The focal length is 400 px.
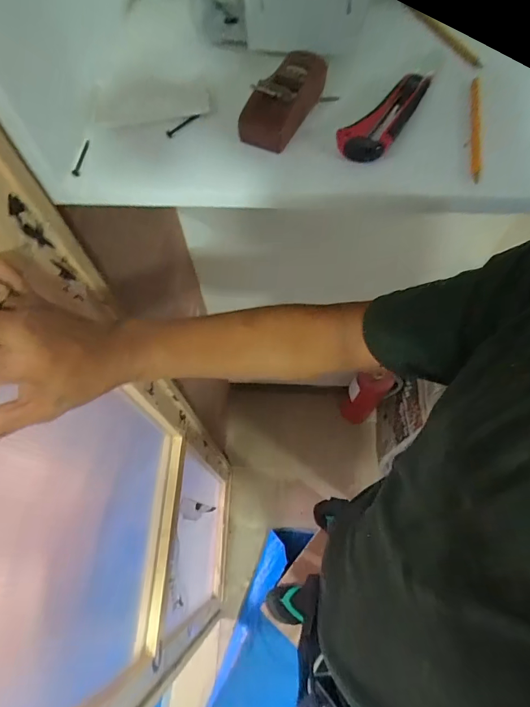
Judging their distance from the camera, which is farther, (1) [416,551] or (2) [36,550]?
(2) [36,550]

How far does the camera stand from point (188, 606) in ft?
4.575

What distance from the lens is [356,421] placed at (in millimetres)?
1720

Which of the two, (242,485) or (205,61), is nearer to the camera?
(205,61)

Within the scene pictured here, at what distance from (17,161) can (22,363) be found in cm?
17.4

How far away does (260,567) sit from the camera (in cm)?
148.5

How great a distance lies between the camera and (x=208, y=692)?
1.436 m

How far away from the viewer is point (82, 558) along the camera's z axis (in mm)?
1799

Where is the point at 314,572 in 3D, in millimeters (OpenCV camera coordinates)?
(160, 707, 1280)

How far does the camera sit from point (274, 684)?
4.483 feet

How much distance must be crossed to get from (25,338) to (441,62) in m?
0.455

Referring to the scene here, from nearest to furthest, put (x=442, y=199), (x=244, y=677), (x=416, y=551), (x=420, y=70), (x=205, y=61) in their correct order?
(x=416, y=551), (x=442, y=199), (x=420, y=70), (x=205, y=61), (x=244, y=677)

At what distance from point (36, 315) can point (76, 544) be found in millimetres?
1899

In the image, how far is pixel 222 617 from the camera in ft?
4.795

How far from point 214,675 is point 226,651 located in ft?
0.448

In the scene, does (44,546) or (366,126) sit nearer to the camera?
(366,126)

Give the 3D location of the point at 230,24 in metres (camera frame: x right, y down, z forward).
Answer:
(-0.039, -0.372, 0.447)

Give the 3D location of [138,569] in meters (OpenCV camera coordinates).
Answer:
(-0.620, 1.057, 1.934)

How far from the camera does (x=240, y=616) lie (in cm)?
141.9

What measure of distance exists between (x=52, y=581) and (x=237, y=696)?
0.935 metres

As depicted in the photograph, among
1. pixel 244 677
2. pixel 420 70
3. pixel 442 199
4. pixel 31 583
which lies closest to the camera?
pixel 442 199

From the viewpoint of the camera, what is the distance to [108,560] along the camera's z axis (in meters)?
1.860

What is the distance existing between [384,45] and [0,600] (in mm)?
2157
